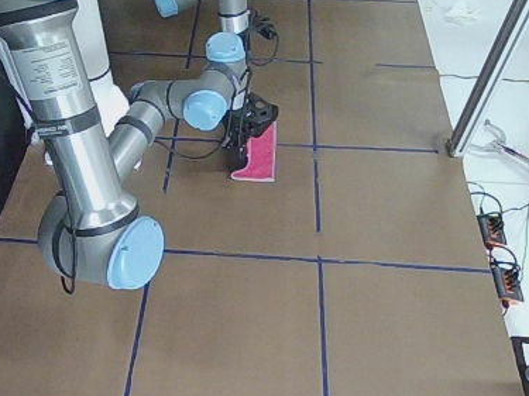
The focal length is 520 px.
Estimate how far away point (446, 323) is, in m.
1.139
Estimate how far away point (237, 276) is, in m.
1.209
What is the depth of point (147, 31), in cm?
178.4
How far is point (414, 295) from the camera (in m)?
1.185
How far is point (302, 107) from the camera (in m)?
1.561
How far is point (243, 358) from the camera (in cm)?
108.9
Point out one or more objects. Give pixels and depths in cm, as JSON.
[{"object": "crumpled white tissue", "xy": [459, 14], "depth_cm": 203.8}, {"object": "reacher grabber stick", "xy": [500, 144], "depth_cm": 159.5}, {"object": "orange black connector box", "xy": [491, 226], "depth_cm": 137.4}]
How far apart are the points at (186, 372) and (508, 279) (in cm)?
82.5
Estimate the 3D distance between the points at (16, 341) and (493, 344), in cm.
101.8
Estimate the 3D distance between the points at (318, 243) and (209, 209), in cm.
28.7
